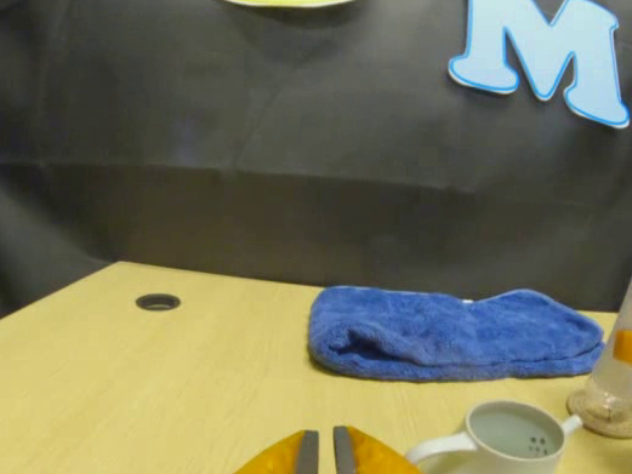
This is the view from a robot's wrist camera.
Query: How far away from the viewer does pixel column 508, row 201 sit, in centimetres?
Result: I'd estimate 57.1 cm.
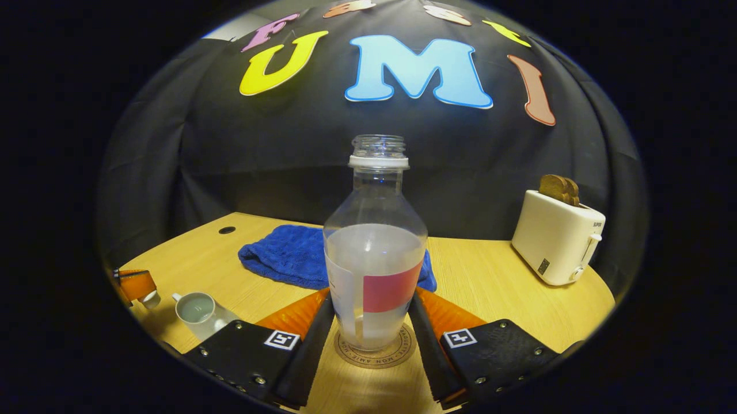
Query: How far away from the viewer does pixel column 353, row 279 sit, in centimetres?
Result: I'd estimate 7.9 cm.
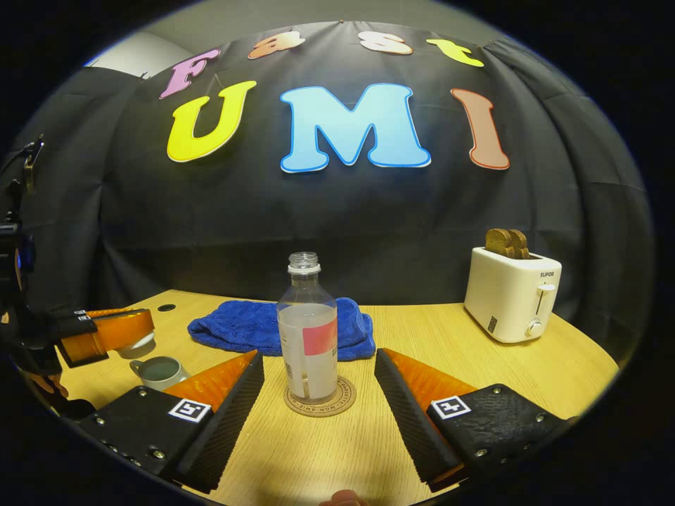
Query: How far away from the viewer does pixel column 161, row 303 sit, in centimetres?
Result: I'd estimate 52.0 cm.
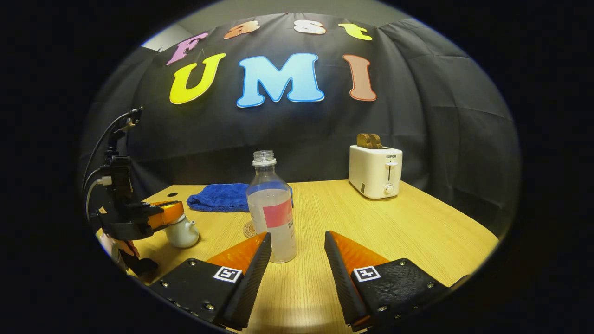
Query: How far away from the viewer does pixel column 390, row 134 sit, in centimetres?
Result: I'd estimate 54.9 cm.
